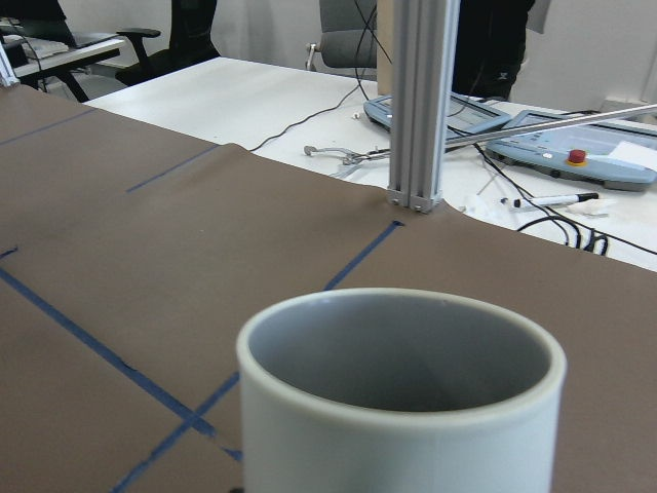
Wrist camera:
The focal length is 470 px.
[request] How far is the surface at (254, 306) from me, looking through this camera in centimeters? Number only.
[reply] 50.6
[request] How far is the pen at (543, 201) from me, looking through this camera in centimeters? Number only.
[reply] 79.3
[request] How far is the surface at (266, 177) from me, looking through this camera in centimeters? Number only.
[reply] 74.1
[request] How far is the surface at (404, 169) from me, looking through this camera in centimeters? Number only.
[reply] 59.2
[request] How far is the surface at (299, 308) from me, looking through this camera in centimeters? Number only.
[reply] 14.0
[request] How far is the surface at (489, 167) from me, looking through this camera in centimeters? Number only.
[reply] 91.5
[request] Work out how far the pen at (543, 201) is from the surface at (404, 169). Measure in centimeters. Number only.
[reply] 33.2
[request] Tell me the distance from the camera to the surface at (274, 350). Measure in centimeters. Number only.
[reply] 13.1
